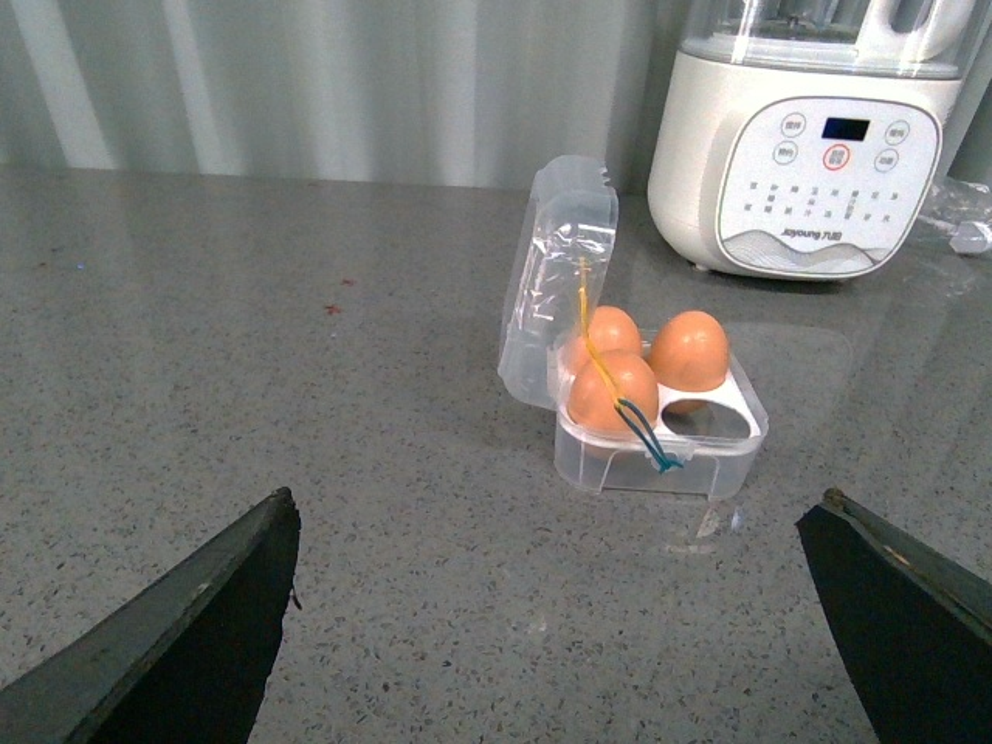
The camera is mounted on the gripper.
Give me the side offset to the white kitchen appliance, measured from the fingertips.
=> I'd say 209 mm to the right.
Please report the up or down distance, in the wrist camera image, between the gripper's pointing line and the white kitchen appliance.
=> Offset is 20 mm up.
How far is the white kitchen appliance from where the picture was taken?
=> Close to 426 mm.
